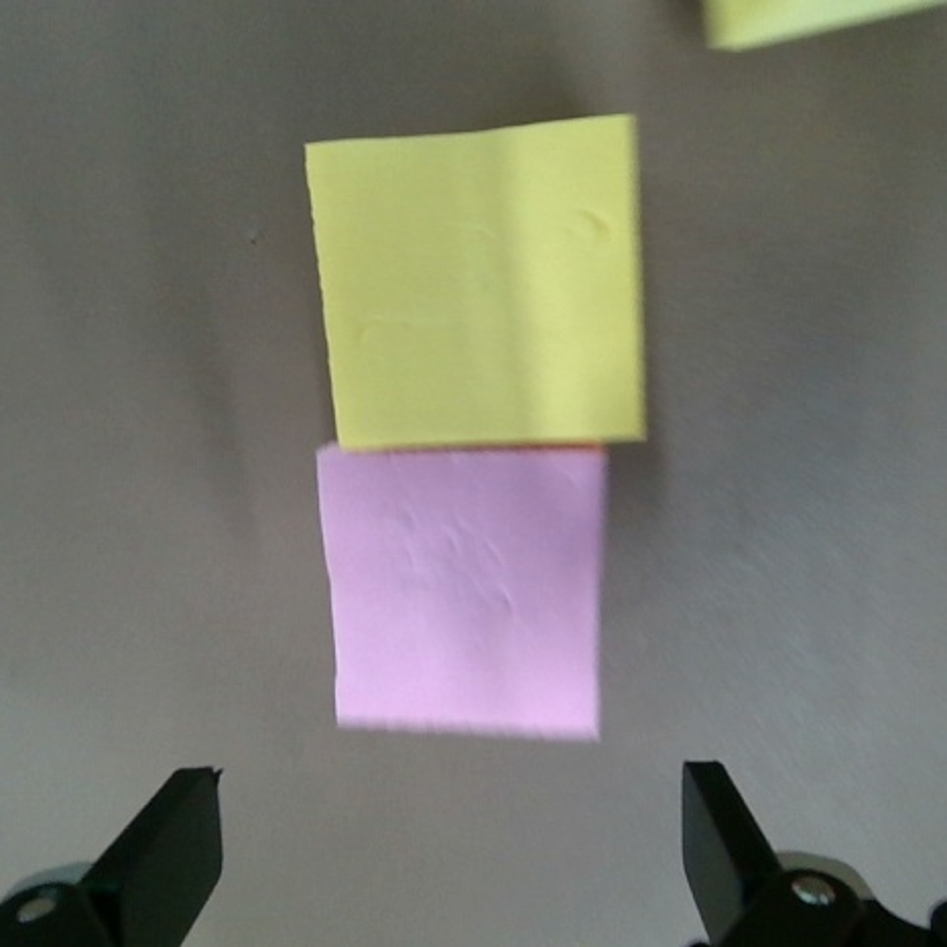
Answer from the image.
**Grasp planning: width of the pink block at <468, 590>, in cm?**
5.8 cm

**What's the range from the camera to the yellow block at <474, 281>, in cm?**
15.1 cm

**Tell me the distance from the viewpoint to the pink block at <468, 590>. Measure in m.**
0.170 m

